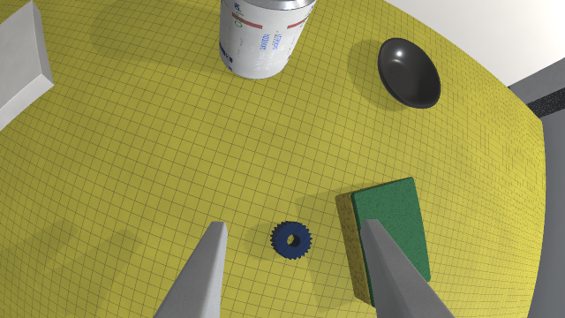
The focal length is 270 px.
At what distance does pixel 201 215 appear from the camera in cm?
22.2

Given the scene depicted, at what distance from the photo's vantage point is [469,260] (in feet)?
0.909

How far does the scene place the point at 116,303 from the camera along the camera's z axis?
0.612 feet

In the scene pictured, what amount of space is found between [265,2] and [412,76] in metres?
0.233

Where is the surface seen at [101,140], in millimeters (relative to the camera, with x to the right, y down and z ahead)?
(-171, -18, 213)

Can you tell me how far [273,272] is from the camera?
8.87 inches

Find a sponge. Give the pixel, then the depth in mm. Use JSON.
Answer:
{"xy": [394, 217], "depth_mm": 218}

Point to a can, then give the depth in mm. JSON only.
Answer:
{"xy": [260, 34], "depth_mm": 184}

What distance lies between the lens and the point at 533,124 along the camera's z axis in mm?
383

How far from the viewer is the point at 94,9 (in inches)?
9.19

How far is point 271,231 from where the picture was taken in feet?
0.763

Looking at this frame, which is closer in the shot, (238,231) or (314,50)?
(238,231)

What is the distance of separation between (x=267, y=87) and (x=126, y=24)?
7.16 inches

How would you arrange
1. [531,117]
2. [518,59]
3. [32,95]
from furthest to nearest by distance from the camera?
[518,59], [531,117], [32,95]

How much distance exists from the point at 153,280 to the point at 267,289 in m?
0.104

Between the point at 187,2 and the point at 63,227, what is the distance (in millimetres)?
276

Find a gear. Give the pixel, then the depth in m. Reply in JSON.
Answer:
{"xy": [297, 243], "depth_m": 0.220}

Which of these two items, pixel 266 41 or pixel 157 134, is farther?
pixel 157 134

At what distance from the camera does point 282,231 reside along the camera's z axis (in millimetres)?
213

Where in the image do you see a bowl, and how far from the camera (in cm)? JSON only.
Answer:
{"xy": [409, 73], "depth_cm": 30.3}

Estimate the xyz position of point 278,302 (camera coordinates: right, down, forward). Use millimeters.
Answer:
(-4, 131, 221)
